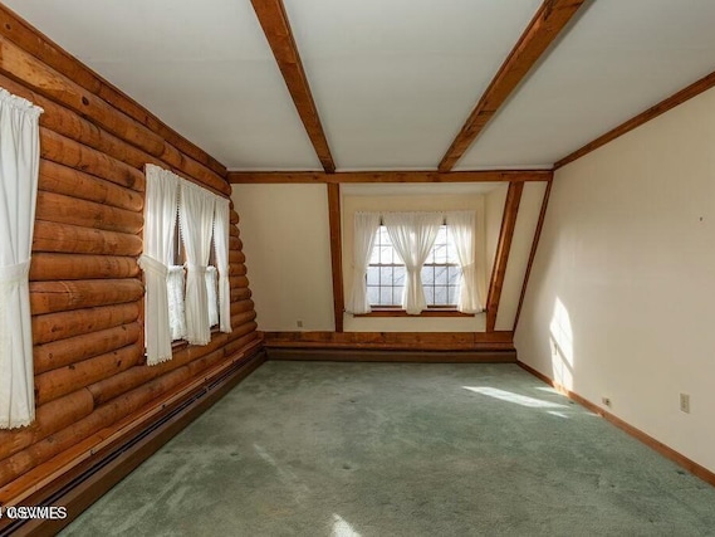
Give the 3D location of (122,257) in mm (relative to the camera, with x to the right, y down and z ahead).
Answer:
(-1748, -85, 2907)

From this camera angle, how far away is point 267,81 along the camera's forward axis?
2620 mm

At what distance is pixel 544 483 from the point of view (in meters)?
2.60

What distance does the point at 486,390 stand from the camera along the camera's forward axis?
472cm

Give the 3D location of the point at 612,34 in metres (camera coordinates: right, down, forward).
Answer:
(1.38, -1.27, 2.14)

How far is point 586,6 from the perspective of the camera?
190cm

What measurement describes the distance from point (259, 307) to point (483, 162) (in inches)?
152

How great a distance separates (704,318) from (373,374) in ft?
12.1

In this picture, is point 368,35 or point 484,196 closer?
point 368,35

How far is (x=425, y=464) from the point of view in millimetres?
2847

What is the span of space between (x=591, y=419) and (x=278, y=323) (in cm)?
435

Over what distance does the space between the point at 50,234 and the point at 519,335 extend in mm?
5735

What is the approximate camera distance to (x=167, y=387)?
3.49m

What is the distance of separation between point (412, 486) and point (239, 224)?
4045 millimetres

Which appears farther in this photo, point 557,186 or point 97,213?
point 557,186

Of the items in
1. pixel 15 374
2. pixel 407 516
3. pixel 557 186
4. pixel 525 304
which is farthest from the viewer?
pixel 525 304

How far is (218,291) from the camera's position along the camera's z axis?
474 centimetres

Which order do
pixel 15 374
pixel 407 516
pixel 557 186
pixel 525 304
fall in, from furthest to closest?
pixel 525 304, pixel 557 186, pixel 407 516, pixel 15 374

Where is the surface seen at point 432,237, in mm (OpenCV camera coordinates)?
(1151, -482, 6006)

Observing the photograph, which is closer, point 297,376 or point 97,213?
point 97,213

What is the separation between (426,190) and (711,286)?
3.71 metres

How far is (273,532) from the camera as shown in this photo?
2.11 meters

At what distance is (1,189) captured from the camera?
1.88 meters
